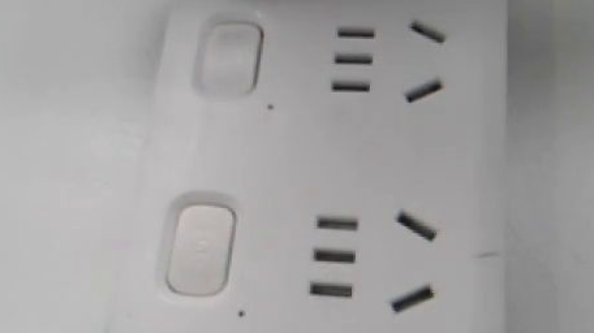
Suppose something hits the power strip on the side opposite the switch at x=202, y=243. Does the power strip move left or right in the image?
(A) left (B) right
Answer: A
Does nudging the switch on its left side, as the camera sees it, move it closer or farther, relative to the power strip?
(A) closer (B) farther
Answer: A
